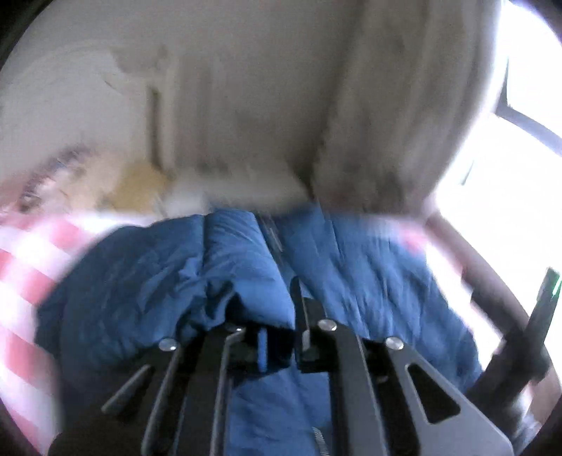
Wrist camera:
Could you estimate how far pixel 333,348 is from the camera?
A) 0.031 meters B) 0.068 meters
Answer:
B)
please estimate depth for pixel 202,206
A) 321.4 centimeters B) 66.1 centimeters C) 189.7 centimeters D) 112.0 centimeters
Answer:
B)
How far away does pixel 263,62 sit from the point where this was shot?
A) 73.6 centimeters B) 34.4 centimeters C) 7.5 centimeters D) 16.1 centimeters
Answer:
A)
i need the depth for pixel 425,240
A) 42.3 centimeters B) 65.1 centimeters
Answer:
A)
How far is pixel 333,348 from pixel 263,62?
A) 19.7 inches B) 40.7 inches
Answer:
B)
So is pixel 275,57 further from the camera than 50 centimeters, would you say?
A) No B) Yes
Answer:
B)
